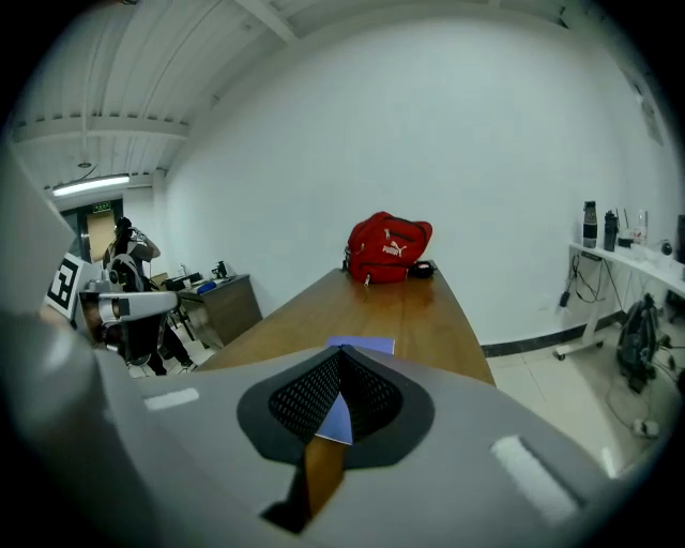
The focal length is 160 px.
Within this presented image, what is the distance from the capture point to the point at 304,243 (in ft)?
3.52

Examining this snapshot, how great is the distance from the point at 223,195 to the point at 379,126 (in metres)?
1.45

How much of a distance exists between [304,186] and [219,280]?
1.15m

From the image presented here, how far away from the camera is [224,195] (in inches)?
48.80

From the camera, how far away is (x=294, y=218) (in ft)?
3.42

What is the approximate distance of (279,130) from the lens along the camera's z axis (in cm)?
87.8

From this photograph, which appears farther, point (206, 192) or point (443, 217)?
point (206, 192)

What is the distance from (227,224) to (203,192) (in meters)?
0.61

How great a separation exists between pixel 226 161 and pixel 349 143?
1.20 m

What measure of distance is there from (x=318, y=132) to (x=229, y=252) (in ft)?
4.41

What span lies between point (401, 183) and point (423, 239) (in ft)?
1.15

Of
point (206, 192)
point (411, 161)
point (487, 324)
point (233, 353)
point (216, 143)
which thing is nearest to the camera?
point (233, 353)

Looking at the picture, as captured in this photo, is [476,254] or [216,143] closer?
[476,254]

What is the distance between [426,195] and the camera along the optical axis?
0.73 metres

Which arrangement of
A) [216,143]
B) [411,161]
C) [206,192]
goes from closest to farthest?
[411,161] < [216,143] < [206,192]

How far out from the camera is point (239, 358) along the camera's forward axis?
0.33 m

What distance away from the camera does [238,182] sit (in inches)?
44.72

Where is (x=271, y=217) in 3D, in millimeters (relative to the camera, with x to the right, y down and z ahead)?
(-537, -398, 1114)

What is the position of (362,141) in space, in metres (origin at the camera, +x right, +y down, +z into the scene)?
(0.102, -0.711, 0.749)

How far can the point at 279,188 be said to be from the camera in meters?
1.01

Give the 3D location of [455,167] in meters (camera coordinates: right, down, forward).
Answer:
(0.557, -0.518, 0.632)

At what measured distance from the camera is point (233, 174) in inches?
44.54

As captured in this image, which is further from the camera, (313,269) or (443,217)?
(313,269)
